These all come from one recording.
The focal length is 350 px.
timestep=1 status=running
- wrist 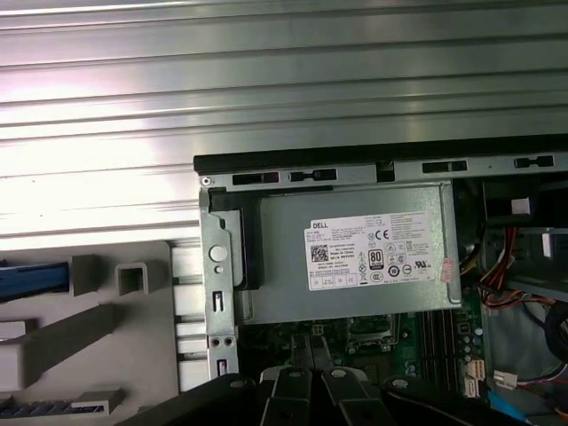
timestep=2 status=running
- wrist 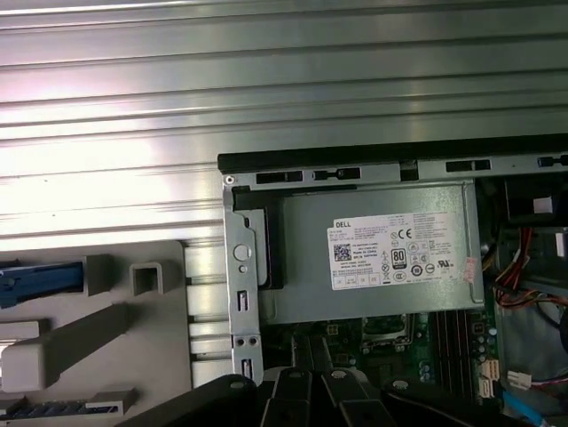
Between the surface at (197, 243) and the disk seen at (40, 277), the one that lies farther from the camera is the surface at (197, 243).
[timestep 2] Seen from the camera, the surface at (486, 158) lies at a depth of 21 cm.
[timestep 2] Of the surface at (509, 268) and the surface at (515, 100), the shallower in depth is the surface at (509, 268).
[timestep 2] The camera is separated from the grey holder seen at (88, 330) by 29 cm.
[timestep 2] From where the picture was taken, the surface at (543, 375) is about 36 cm away.
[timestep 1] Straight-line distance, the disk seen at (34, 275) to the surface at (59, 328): 5 cm.
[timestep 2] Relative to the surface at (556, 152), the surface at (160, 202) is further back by 16 cm.
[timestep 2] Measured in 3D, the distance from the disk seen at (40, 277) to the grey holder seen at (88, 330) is 6 cm.
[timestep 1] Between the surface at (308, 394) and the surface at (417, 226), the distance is 15 cm.
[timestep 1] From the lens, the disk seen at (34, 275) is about 28 cm away.
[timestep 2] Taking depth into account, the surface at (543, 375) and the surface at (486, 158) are 30 cm apart.
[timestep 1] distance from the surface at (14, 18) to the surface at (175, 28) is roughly 17 cm
